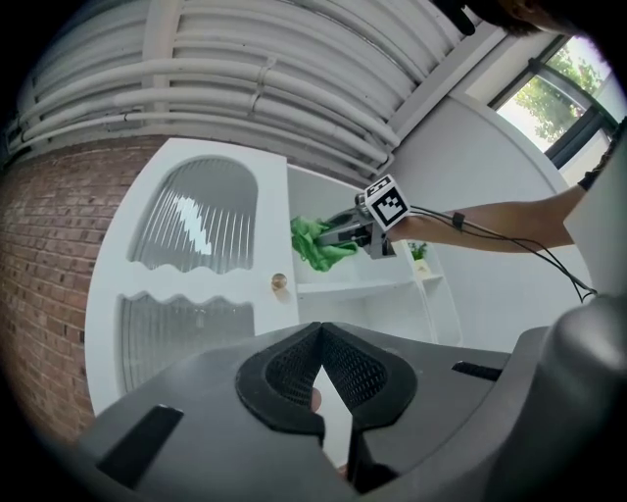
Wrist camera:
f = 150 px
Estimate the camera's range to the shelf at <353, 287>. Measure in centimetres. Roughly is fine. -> 28
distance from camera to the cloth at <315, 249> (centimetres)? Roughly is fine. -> 31
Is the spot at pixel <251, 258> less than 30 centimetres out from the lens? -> yes
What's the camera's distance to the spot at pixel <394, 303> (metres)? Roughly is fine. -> 0.46
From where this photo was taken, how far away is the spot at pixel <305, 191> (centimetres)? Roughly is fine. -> 44
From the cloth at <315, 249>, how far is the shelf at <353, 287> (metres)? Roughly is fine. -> 0.11
